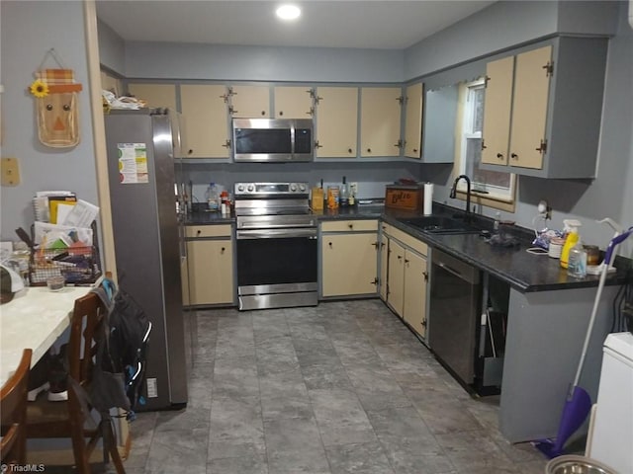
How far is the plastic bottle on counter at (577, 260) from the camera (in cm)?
255.5
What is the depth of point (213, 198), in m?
4.869
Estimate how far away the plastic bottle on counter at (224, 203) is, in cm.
473.2
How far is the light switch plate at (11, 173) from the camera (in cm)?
211.1
